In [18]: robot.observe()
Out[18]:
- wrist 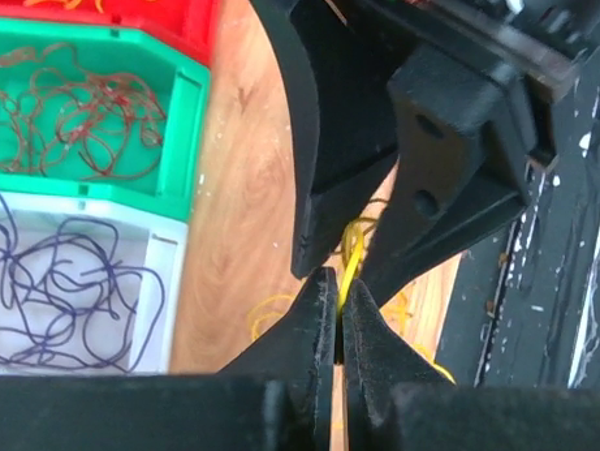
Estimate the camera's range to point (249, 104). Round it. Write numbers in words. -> Forty-six centimetres
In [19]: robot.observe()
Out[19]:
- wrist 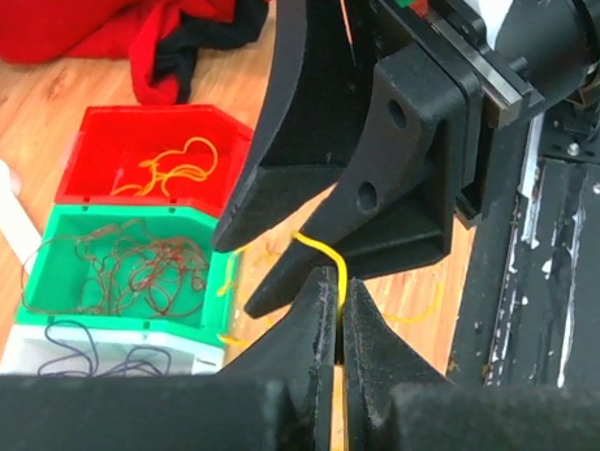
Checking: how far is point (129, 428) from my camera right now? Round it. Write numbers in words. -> Three centimetres
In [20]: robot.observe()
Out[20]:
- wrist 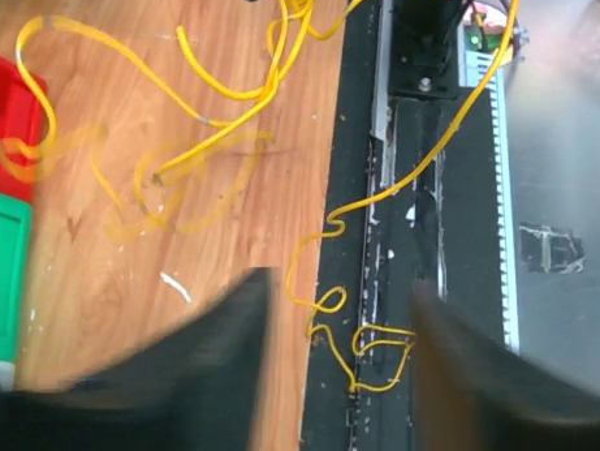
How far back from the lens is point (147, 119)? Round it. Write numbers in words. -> Fifty-two centimetres
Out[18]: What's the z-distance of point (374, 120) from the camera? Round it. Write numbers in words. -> Eighteen centimetres
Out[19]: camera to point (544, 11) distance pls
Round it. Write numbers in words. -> Fifteen centimetres
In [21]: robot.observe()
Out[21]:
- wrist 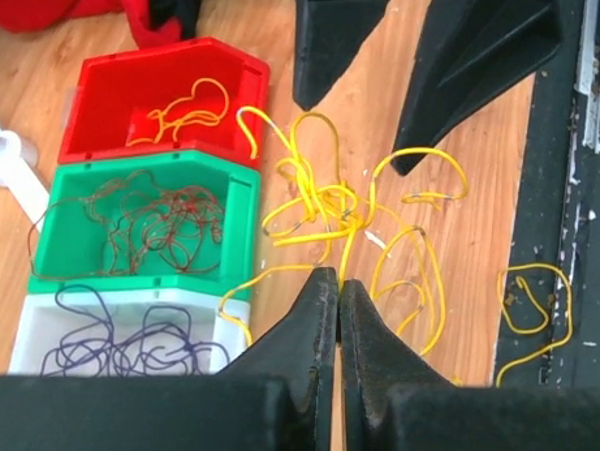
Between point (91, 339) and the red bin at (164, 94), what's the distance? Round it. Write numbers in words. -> Twenty-six centimetres
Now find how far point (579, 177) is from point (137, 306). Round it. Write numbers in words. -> Thirty-eight centimetres
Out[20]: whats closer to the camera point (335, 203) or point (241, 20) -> Point (335, 203)
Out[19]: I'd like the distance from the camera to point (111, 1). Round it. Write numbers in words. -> Sixty-seven centimetres
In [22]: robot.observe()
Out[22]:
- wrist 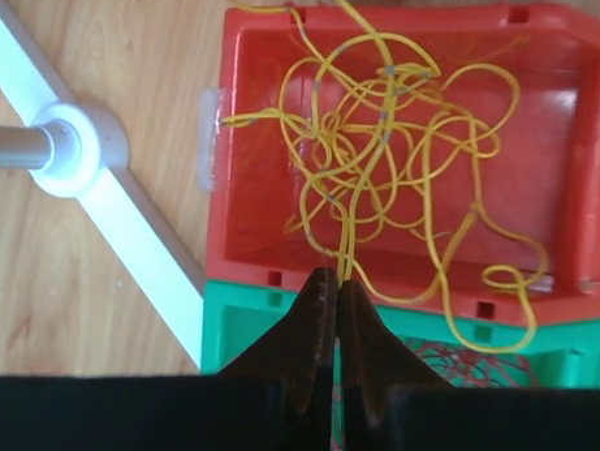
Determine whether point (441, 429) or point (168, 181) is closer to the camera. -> Point (441, 429)
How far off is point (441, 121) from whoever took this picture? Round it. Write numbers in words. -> Twenty-eight centimetres
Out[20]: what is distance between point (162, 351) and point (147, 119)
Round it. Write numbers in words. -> Forty-six centimetres
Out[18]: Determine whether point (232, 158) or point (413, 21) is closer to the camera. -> Point (413, 21)
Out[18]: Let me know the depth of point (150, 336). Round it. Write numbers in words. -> Thirty-eight centimetres
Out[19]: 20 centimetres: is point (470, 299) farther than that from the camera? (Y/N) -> Y
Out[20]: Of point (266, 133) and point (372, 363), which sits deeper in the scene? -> Point (266, 133)
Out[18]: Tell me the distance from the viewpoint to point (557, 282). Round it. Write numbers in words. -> Forty-two centimetres
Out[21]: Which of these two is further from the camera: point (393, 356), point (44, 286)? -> Point (44, 286)
